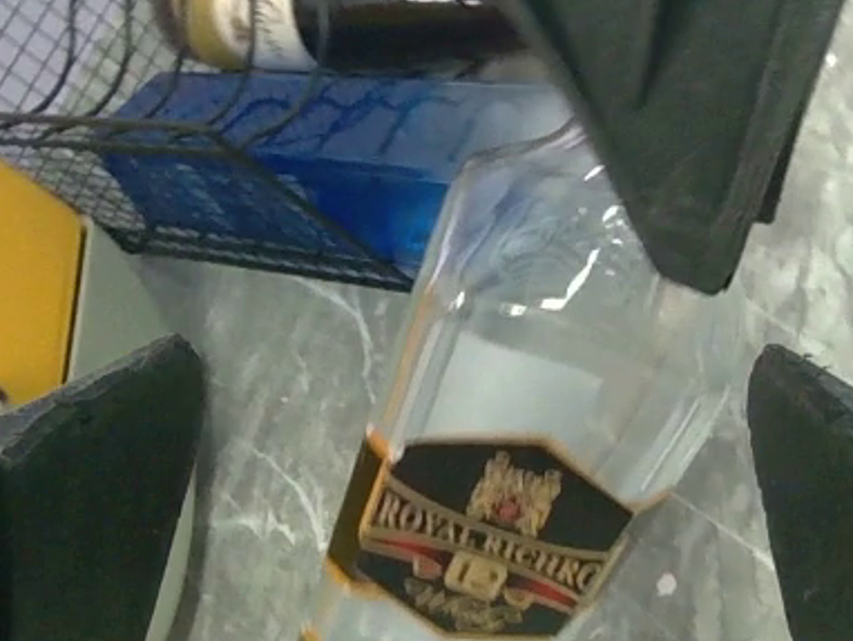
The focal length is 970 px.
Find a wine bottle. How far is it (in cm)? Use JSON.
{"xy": [550, 409], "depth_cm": 18.2}
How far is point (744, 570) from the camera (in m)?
0.33
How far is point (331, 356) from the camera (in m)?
0.45
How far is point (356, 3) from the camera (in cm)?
45.4
